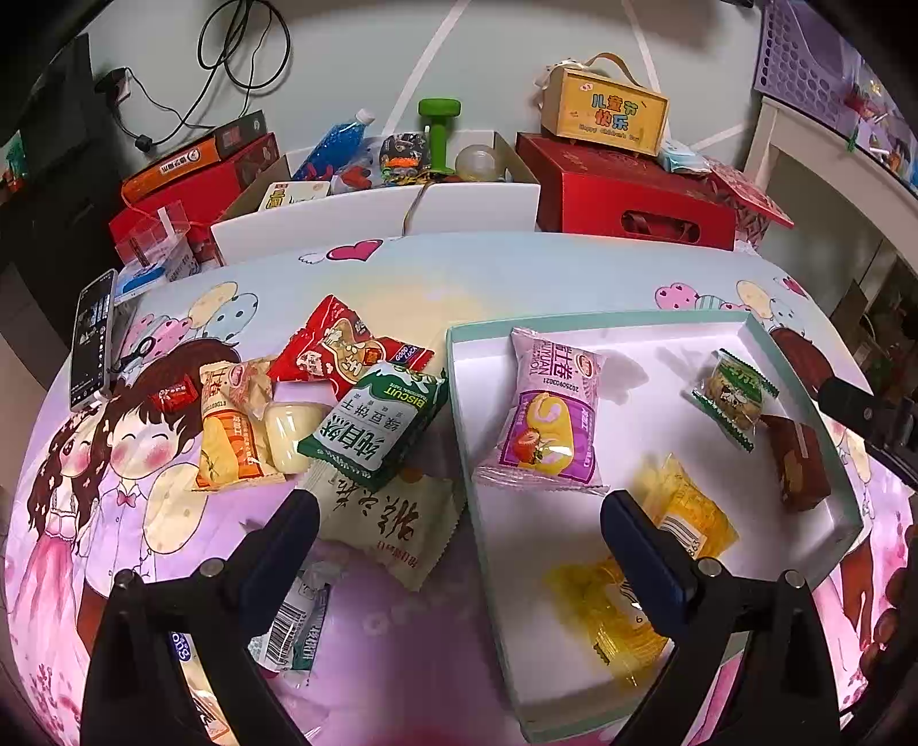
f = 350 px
The overall length of the green biscuit pack @ [373, 425] works out to 0.067m.
Measured point to point, the cream packet @ [391, 517] and the counter @ [517, 270] are 0.239m apart.
Checking the cream packet @ [391, 517] against the counter @ [517, 270], the one with less depth is the cream packet.
